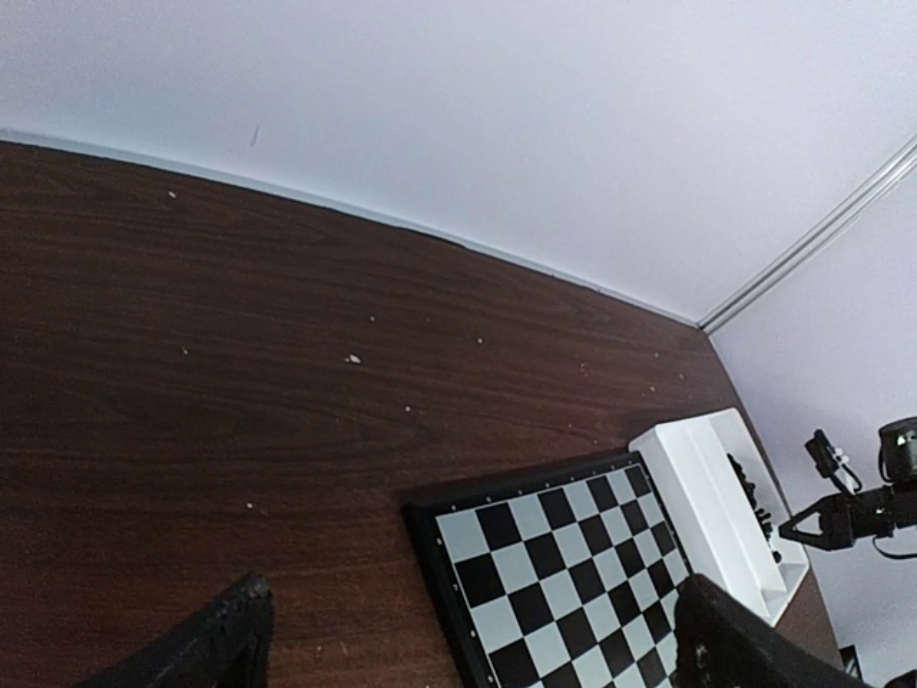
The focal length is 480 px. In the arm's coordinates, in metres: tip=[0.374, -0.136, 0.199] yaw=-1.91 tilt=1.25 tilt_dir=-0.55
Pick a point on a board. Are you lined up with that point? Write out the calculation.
Board: at (555, 566)
Spot straight below the gripper: (283, 663)
Offset right in the picture: about 0.180 m
Offset up in the picture: about 0.092 m
Picture right, in the arm's axes = (cos(yaw), sin(yaw)) = (cos(-1.91), sin(-1.91)) = (-0.333, -0.943)
Picture up, in the arm's axes = (-sin(yaw), cos(yaw)) = (0.943, -0.333)
Move = offset right * picture right + offset up * picture up = 0.180 * (-0.333, -0.943) + 0.092 * (0.943, -0.333) = (0.027, -0.200) m
New position = tip + move = (0.374, -0.136) + (0.027, -0.200) = (0.401, -0.336) m
Length of the move = sqrt(0.027^2 + (-0.200)^2) = 0.202 m
Lined up (within 0.02 m)? 0.202 >= 0.02, so no
